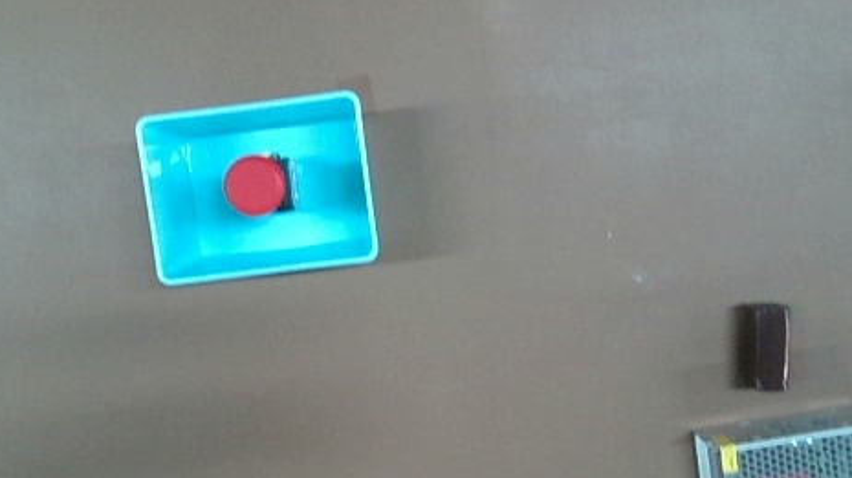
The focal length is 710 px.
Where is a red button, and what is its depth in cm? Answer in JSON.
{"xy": [257, 180], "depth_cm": 44.3}
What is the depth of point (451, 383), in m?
0.534
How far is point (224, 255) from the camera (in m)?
0.524
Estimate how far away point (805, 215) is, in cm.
52.1
